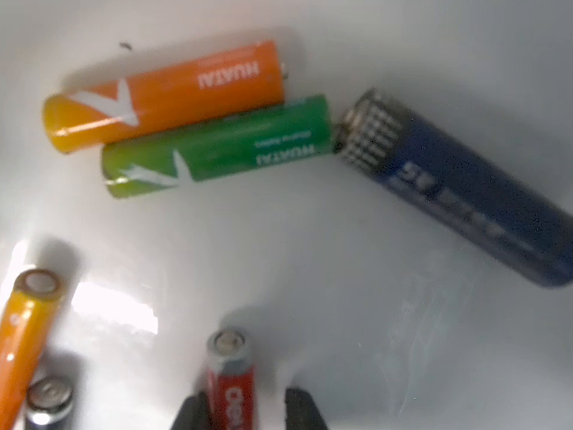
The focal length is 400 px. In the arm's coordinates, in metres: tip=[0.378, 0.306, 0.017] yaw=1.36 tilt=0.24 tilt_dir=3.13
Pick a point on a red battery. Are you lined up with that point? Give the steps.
Red battery: at (233, 367)
Where the gripper would land: (235, 405)
Gap right in the picture ≈ 0.000 m
Gap up in the picture ≈ 0.015 m
Picture right, in the arm's axes = (cos(yaw), sin(yaw)) = (cos(1.36), sin(1.36)) = (0.209, 0.978)
Picture up, in the arm's axes = (-sin(yaw), cos(yaw)) = (-0.978, 0.209)
Move = gap right * picture right + gap up * picture up = 0.000 * (0.209, 0.978) + 0.015 * (-0.978, 0.209) = (-0.015, 0.003) m
Goal = tip + move = (0.378, 0.306) + (-0.015, 0.003) = (0.363, 0.309) m
Distance to move = sqrt((-0.015)^2 + 0.003^2) = 0.015 m
Lined up (within 0.02 m)? 0.015 < 0.02, so yes
